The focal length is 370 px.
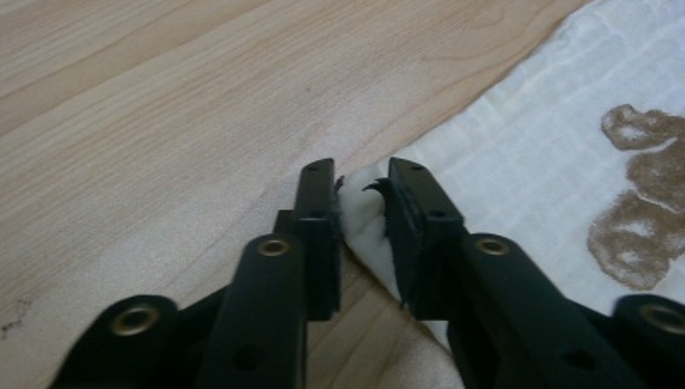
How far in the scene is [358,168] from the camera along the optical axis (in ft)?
0.387

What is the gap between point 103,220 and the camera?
0.108 metres

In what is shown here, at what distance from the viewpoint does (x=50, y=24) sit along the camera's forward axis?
131 mm

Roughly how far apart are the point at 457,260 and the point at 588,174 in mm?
78

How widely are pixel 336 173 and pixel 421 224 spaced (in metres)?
0.045

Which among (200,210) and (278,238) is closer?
(278,238)

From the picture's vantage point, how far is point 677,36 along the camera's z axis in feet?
0.467

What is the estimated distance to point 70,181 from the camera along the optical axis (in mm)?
112

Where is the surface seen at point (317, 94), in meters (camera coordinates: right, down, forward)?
(-0.009, -0.034, 0.126)

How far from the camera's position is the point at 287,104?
0.124 m

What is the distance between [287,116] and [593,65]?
0.113m

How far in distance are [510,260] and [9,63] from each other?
16.6 centimetres

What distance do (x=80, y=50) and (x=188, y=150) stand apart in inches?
2.26

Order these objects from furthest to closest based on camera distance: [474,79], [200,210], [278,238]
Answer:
[474,79], [200,210], [278,238]

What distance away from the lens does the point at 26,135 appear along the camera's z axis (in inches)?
4.57

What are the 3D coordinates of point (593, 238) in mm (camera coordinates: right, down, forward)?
(77, 13, 114)

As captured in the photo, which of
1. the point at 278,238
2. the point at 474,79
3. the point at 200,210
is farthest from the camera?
the point at 474,79

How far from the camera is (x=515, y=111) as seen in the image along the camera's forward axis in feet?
0.419

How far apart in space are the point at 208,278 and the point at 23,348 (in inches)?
1.99

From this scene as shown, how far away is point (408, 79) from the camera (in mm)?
130

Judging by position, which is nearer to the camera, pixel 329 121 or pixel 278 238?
pixel 278 238

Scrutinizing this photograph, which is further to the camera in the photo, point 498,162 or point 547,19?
point 547,19

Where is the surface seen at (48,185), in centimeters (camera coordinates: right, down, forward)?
(-9.0, -0.3, 11.1)
